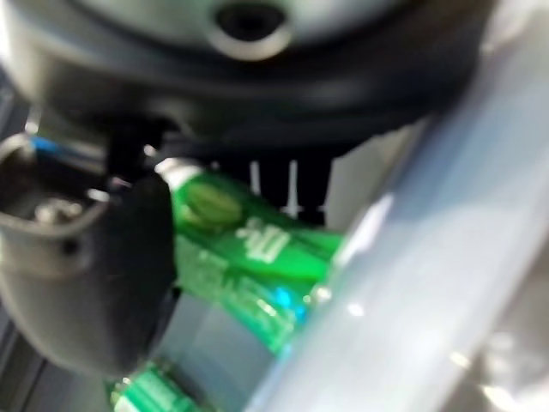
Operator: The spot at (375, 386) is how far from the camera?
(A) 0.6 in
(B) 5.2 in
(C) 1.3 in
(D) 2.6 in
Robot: (D)
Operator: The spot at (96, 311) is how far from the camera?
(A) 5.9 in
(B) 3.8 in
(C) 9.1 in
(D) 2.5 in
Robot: (D)
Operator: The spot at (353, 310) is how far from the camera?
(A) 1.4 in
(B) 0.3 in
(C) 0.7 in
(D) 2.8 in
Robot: (D)
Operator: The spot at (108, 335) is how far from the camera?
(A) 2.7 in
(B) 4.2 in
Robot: (A)
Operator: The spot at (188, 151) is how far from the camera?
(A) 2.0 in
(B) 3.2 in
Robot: (B)
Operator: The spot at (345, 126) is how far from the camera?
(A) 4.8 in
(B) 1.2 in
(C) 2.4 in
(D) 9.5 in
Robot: (C)
